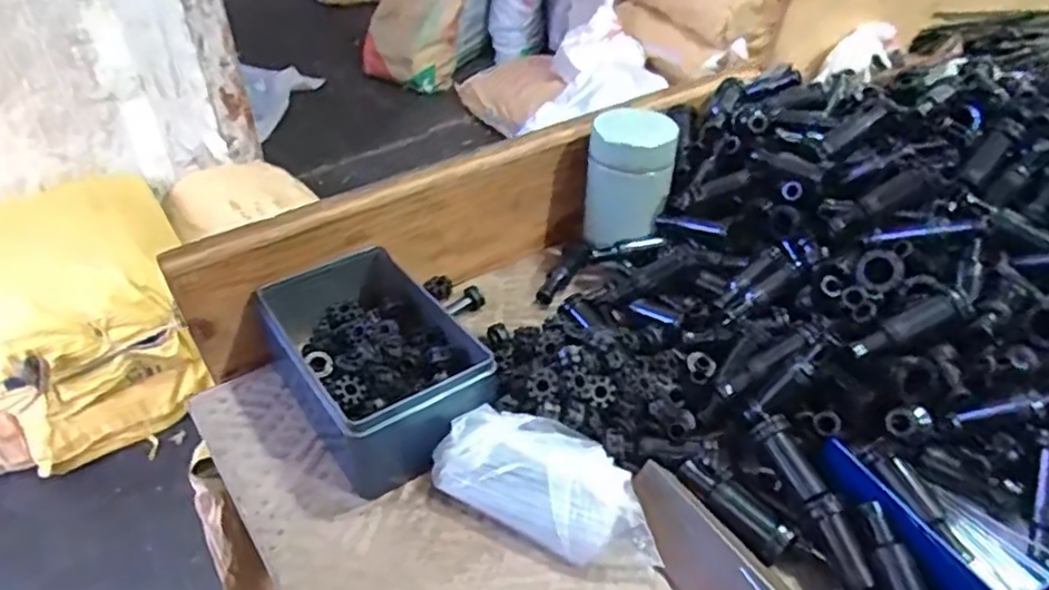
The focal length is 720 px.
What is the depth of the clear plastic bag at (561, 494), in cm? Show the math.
Edges: (440, 442), (661, 564)
Real size ~ 13.9 cm
Size in pixels = sqrt((661 - 440)**2 + (564 - 442)**2) = 252 px
Depth = focal length * real size / size in pixels = 720 * 13.9 / 252 = 39.7 cm
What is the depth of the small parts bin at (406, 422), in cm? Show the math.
Edges: (298, 274), (427, 470)
Real size ~ 15.0 cm
Size in pixels = sqrt((427 - 298)**2 + (470 - 274)**2) = 235 px
Depth = focal length * real size / size in pixels = 720 * 15.0 / 235 = 46.0 cm
